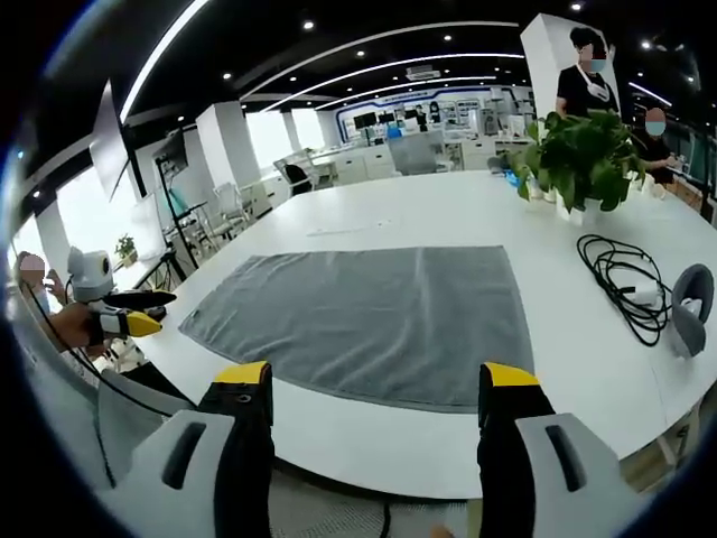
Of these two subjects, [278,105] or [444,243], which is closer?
[444,243]

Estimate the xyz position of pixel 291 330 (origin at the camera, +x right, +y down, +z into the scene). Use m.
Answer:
(-0.132, 0.115, 0.372)

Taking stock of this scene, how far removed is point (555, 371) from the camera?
19.7cm

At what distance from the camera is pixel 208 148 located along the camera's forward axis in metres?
3.656

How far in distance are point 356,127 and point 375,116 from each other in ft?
1.958

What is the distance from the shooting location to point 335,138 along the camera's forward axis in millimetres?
6260

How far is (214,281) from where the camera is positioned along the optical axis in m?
0.611

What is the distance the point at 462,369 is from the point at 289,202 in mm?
1278

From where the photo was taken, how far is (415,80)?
5296mm

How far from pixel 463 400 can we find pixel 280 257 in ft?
1.889

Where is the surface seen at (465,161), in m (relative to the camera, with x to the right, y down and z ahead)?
(1.109, -1.165, 2.425)

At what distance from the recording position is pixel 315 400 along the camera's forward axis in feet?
0.825

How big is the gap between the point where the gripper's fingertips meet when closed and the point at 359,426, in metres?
0.155

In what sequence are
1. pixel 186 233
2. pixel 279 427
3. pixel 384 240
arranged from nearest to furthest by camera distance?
pixel 279 427
pixel 384 240
pixel 186 233

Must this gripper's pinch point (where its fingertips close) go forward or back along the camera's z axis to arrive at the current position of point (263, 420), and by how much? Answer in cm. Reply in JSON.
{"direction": "back", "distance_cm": 6.5}

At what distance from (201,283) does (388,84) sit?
7.292 meters

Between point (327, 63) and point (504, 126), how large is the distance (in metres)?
3.982

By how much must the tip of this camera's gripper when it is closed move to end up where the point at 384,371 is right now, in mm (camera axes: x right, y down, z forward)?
(7, 82, 145)

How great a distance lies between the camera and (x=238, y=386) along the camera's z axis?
7.6cm

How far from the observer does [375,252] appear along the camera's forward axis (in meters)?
0.538

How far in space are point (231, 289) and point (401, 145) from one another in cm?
240.1

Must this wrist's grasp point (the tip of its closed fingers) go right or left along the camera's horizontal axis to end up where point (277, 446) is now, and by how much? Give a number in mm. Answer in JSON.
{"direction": "left", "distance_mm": 120}

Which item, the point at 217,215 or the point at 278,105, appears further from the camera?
the point at 278,105

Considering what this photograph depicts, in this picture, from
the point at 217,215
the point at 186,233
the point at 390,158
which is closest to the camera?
the point at 186,233

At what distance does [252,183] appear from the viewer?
422.1cm

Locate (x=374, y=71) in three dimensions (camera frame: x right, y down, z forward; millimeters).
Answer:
(118, -5121, 4825)

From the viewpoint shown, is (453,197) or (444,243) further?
(453,197)
